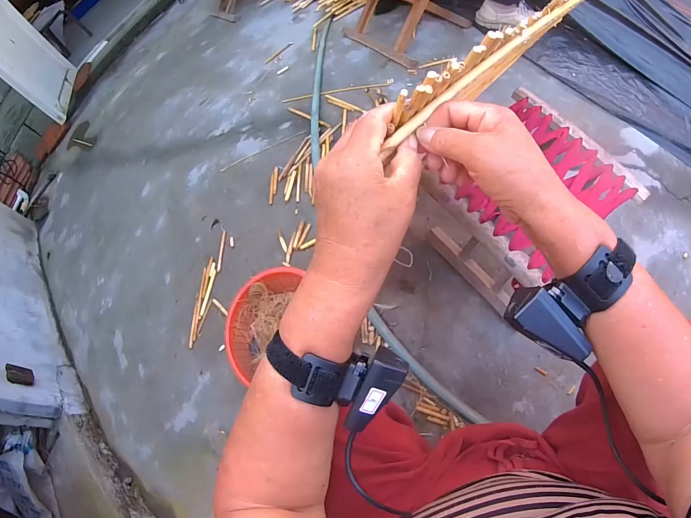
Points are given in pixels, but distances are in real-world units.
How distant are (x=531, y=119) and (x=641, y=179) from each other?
451mm

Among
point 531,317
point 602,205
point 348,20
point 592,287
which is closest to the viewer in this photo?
point 592,287

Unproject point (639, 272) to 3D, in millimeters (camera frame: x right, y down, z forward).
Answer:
(200, 7, 205)

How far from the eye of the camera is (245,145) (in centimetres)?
111.7

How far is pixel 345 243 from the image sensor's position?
9.81 inches

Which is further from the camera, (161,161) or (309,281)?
(161,161)

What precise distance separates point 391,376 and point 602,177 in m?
0.45

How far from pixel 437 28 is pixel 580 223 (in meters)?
1.11

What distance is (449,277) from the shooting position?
77.4 cm

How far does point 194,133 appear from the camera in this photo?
1.23 metres

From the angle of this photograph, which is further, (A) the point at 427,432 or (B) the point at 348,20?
(B) the point at 348,20

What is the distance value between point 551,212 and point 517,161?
0.134ft

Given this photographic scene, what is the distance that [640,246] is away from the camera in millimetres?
668

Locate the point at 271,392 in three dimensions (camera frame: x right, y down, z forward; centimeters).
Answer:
(-5.7, 9.4, 26.1)

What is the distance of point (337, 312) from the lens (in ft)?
0.82

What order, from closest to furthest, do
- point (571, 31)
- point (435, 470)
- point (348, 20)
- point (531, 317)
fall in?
1. point (531, 317)
2. point (435, 470)
3. point (571, 31)
4. point (348, 20)

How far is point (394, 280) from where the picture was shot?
82.0 centimetres

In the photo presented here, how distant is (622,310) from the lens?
0.667 ft

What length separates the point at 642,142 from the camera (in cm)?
74.0

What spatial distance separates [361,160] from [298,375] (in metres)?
0.15

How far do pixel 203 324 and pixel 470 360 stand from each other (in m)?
0.68

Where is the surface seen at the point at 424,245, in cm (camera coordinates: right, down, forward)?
(17.4, -3.0, 82.6)
